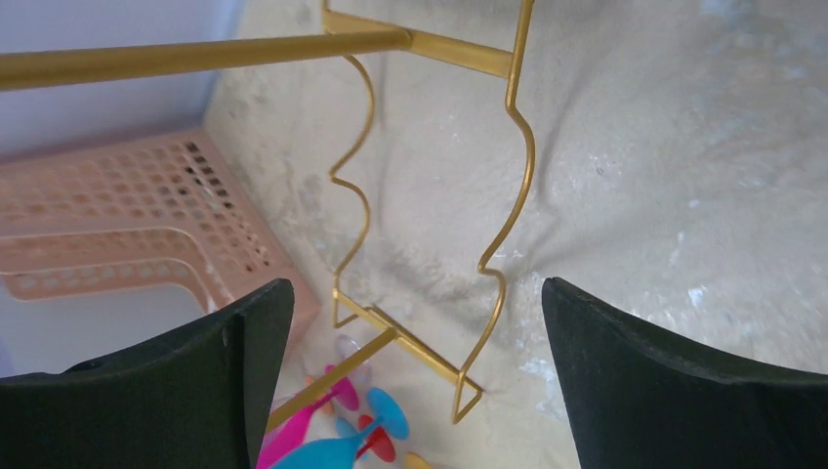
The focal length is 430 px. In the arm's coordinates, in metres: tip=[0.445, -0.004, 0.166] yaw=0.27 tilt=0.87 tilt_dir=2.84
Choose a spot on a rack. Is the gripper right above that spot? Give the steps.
Rack: at (50, 75)
Where the gripper would land: (599, 187)
Error right in the picture ≈ -0.087 m
Error up in the picture ≈ 0.069 m
Picture right, in the arm's axes = (cos(yaw), sin(yaw)) = (cos(0.27), sin(0.27)) = (0.964, 0.267)
Picture up, in the arm's axes = (-sin(yaw), cos(yaw)) = (-0.267, 0.964)
Move = error right · picture right + error up · picture up = -0.087 · (0.964, 0.267) + 0.069 · (-0.267, 0.964) = (-0.102, 0.043) m
Target = tip + move = (0.445, -0.004) + (-0.102, 0.043) = (0.343, 0.039) m
Distance to move = √((-0.102)² + 0.043²) = 0.111 m
Lined up (within 0.02 m)? 0.111 ≥ 0.02, so no
